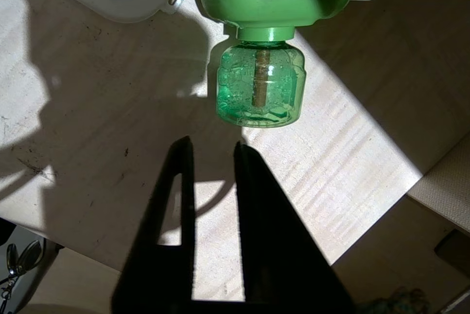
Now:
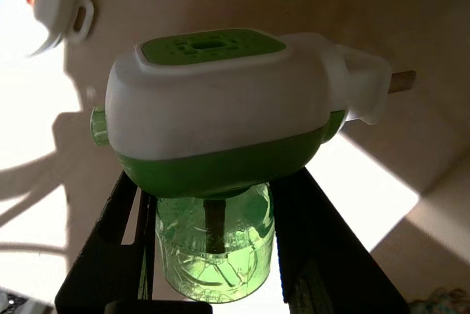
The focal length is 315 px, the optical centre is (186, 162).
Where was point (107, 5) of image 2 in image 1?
out of view
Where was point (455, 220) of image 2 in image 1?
[454, 192]
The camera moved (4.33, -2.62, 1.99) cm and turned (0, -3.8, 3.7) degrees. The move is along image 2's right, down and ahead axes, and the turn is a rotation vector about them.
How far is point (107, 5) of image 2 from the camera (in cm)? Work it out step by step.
In image 1: out of view, so can't triangulate
Estimated depth ≈ 13.5 cm
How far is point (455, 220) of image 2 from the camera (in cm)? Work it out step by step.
In image 1: (454, 192)
Lens distortion: too large to triangulate
Estimated depth ≈ 18.8 cm
